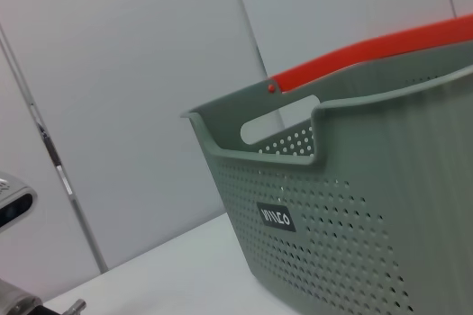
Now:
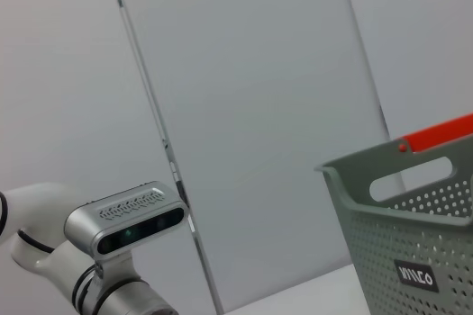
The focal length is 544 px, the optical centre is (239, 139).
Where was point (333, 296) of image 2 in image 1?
[216, 241]
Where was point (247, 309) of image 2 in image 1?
[131, 263]
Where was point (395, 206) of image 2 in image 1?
[266, 148]
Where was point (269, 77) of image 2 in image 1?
[138, 21]
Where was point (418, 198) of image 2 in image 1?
[289, 138]
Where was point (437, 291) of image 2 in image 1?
[294, 230]
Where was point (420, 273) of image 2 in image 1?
[278, 214]
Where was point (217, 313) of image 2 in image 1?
[100, 271]
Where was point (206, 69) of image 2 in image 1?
[66, 13]
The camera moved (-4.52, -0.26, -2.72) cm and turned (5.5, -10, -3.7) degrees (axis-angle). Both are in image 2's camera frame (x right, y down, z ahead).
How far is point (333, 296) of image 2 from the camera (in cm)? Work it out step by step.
In image 1: (216, 241)
Lens distortion: small
Without the rotation = (216, 241) rotated by (-5.5, 10, 3.7) degrees = (303, 299)
Parallax in x = 303 − 333 = -30 px
Pixels from centre = 303 − 239 = 64 px
Depth = (focal length × move right − pixels from centre × move ahead) / parallax = (544 × (-4.52) − 64 × (-2.72)) / (-30) = (-2458.88 − (-174.08)) / (-30) = -2284.8 / (-30) = 76.2 cm
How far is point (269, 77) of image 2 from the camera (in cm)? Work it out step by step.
In image 1: (138, 21)
Lens distortion: small
Without the rotation = (138, 21) rotated by (-5.5, 10, 3.7) degrees = (241, 73)
Parallax in x = 241 − 269 = -28 px
Pixels from centre = 241 − 239 = 2 px
Depth = (focal length × move right − pixels from centre × move ahead) / parallax = (544 × (-4.52) − 2 × (-2.72)) / (-28) = (-2458.88 − (-5.44)) / (-28) = -2453.44 / (-28) = 87.6 cm
